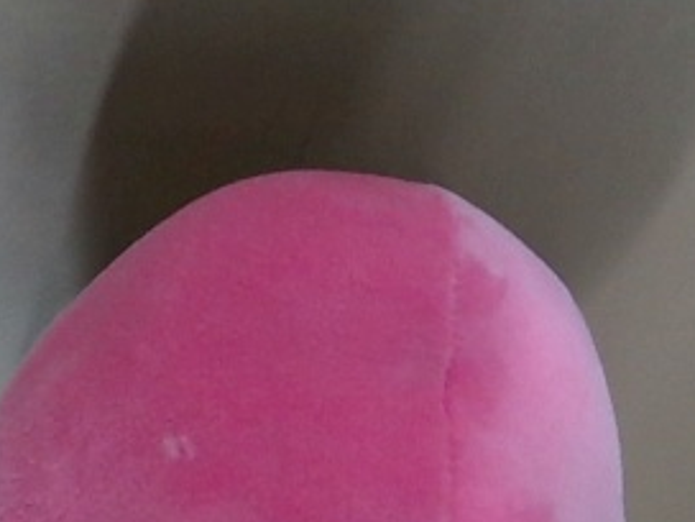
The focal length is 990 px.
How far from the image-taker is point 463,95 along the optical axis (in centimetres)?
27.9

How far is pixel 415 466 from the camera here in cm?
16.8

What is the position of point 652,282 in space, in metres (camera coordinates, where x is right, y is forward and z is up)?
(0.098, 0.321, -0.007)

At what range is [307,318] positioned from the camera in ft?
0.59

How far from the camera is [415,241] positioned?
18.9 cm

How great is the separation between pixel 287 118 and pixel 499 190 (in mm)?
68

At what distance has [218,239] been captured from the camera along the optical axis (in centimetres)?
19.0

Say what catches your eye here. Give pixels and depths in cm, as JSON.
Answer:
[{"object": "toy", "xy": [297, 454], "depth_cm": 16.8}]

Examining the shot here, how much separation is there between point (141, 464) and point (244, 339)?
1.12 inches

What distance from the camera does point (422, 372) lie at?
17.6cm

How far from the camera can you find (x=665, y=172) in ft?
0.99

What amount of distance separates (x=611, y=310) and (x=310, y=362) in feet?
0.57

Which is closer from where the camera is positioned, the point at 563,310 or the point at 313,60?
the point at 563,310

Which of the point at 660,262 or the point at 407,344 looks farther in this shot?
the point at 660,262

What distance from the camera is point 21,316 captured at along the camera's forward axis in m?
0.29

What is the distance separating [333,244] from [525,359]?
0.137 ft

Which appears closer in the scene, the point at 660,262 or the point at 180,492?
the point at 180,492

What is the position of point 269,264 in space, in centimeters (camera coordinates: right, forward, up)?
(-1.5, 18.5, -0.1)
